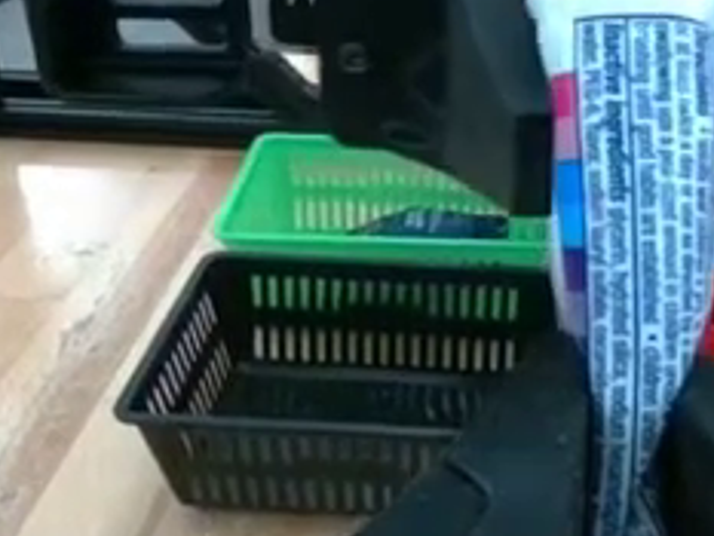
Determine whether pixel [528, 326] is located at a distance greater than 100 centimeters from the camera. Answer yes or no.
no

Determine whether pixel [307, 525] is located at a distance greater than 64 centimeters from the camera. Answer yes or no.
no

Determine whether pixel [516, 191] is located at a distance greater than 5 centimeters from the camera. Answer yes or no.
yes

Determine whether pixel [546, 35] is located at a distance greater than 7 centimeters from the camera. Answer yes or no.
yes

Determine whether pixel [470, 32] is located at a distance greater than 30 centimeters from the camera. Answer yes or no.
no

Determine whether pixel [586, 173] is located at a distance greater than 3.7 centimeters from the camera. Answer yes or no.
yes

